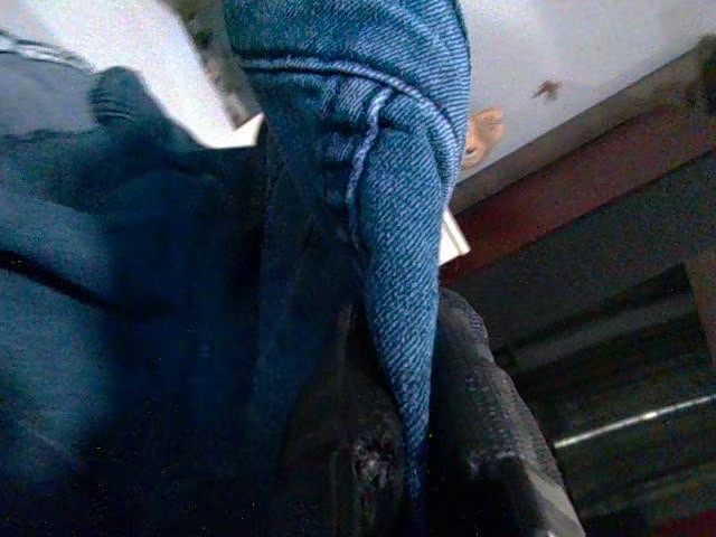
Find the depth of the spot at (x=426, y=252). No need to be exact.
Approx. 67 millimeters
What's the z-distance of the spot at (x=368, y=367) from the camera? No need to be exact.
Approx. 65 millimeters
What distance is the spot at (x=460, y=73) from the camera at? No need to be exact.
Approx. 74 millimeters
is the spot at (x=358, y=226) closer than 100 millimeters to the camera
Yes
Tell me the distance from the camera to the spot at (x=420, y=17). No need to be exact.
Approx. 72 millimeters
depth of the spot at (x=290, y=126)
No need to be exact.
Approx. 79 millimeters
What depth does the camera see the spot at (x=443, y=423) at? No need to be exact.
Approx. 61 millimeters
